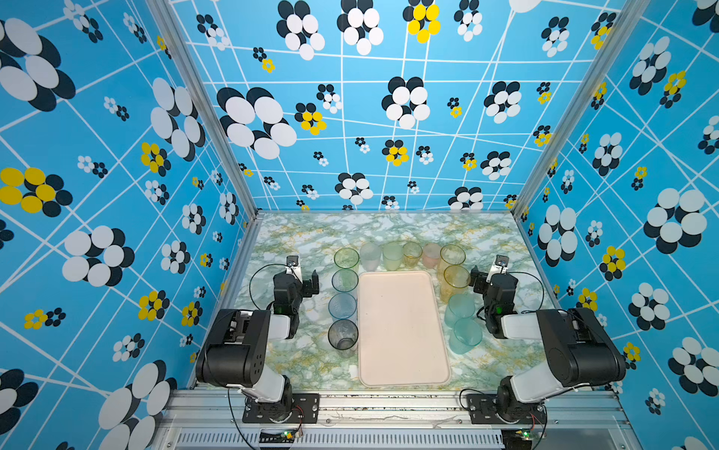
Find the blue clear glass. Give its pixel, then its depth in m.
(343, 305), 0.864 m
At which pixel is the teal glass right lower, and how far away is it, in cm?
(464, 337), 87.3 cm
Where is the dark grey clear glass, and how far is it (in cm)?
(343, 338), 86.4 cm
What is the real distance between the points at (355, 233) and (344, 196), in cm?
17.5
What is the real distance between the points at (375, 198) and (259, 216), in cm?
53.1
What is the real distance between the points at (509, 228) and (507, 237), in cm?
4.7
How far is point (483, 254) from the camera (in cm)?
108.9
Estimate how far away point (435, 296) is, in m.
0.954
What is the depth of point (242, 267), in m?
1.081
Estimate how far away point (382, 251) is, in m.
0.978
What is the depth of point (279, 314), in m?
0.673
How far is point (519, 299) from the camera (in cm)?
96.4
